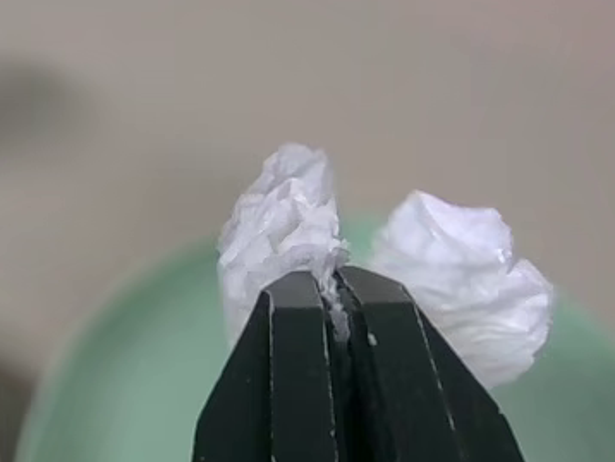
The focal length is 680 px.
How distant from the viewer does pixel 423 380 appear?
0.071m

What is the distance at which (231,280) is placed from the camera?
121mm

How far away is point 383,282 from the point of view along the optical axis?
0.091m

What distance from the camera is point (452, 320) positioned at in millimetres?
108

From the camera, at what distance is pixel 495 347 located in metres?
0.110

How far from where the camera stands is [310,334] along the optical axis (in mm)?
75

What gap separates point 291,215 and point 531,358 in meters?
0.045

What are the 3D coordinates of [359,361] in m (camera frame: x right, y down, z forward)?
(0.006, 0.014, 0.075)

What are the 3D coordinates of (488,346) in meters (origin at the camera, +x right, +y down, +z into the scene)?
(0.028, 0.018, 0.109)

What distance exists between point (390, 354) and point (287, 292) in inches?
0.68

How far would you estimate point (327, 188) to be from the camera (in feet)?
0.373

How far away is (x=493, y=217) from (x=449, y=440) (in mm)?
60

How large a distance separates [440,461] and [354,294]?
26 millimetres

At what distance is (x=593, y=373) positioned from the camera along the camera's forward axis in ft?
0.683

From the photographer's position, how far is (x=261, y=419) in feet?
0.220

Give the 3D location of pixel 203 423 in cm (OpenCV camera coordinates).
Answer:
(-1.0, 1.9, 6.6)

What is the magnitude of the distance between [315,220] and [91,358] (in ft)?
0.343
